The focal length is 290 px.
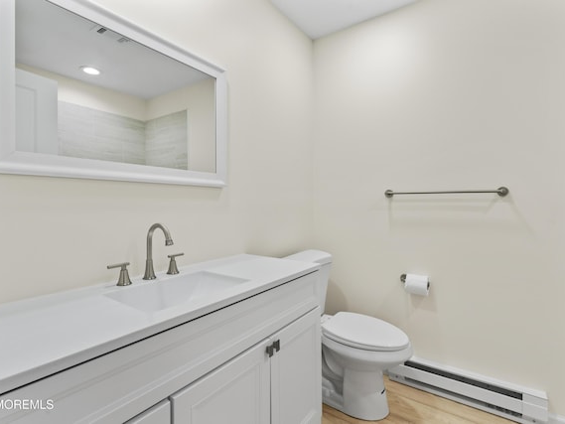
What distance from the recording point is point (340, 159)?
219 cm

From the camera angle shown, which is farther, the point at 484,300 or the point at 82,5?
the point at 484,300

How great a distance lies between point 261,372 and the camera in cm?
103

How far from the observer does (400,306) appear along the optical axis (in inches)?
76.9

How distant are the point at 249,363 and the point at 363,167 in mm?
1553

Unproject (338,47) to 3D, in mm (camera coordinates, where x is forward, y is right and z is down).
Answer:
(2187, 412, -1234)

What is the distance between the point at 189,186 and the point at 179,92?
424mm

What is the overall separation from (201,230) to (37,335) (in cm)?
79

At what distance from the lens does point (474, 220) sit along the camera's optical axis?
1725mm

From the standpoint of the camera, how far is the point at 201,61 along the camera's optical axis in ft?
4.44

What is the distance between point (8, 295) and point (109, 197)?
0.41m

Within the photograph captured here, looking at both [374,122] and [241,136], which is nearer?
[241,136]

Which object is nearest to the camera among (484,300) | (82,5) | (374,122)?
(82,5)

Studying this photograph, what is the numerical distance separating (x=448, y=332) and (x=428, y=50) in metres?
1.75

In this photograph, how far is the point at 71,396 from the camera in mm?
549

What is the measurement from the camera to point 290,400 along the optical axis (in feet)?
3.88

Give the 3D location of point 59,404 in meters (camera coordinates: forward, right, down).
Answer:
(0.53, -0.42, 0.36)

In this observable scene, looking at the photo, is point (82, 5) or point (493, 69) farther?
point (493, 69)

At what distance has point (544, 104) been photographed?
5.09 ft

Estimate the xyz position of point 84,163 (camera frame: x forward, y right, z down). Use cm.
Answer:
(97, -68, -17)

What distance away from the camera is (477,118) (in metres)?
1.72

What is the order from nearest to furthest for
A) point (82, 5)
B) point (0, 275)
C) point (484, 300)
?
1. point (0, 275)
2. point (82, 5)
3. point (484, 300)

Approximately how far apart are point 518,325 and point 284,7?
2.36 metres
